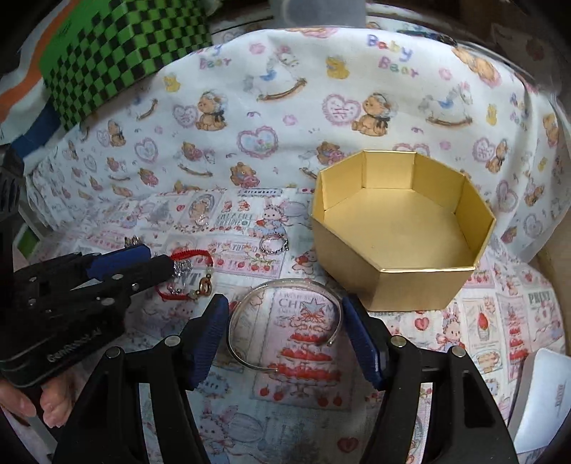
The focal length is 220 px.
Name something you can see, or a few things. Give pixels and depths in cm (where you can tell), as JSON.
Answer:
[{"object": "empty gold octagonal box", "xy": [403, 224], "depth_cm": 14.9}, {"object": "green checkered box", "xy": [114, 53]}, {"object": "silver open bangle", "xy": [285, 317]}]

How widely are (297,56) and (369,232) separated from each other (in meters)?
0.14

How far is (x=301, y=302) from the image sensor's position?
0.422ft

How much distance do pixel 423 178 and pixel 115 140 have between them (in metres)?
0.32

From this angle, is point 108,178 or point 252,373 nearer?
point 252,373

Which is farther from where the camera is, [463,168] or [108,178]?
[108,178]

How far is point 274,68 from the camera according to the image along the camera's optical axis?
4.68 inches

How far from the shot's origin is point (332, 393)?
0.09 meters

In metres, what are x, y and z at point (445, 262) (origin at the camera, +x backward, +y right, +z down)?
(-0.119, 0.108, 0.015)

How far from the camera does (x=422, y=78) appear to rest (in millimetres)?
94

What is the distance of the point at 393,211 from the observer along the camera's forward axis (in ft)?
0.52

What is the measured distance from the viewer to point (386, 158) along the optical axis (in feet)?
0.52

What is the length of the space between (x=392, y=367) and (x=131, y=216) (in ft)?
0.92

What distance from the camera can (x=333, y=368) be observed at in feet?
0.33

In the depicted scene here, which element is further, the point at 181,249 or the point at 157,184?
the point at 157,184

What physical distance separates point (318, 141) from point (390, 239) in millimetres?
94

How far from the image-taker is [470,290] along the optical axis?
111mm

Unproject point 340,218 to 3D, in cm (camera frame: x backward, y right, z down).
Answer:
(-16.4, 4.2, -1.7)
